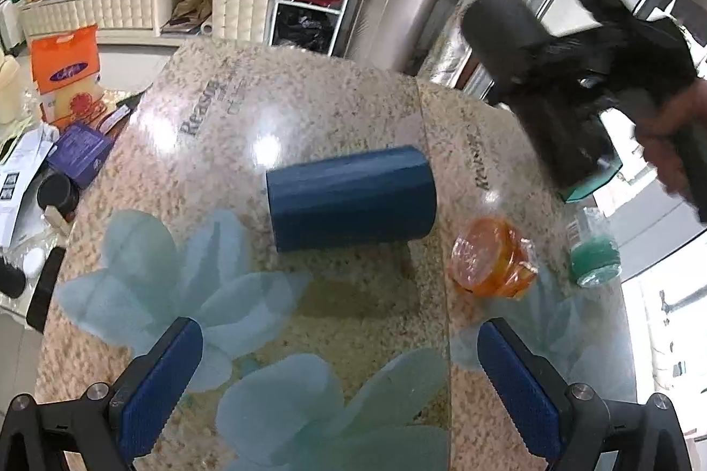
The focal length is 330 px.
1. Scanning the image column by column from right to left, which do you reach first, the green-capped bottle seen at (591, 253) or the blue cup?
The green-capped bottle
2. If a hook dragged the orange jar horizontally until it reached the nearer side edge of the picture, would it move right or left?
Right
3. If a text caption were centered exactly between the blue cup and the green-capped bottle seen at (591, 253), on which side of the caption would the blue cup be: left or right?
Left
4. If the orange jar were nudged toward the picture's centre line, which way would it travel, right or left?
Left
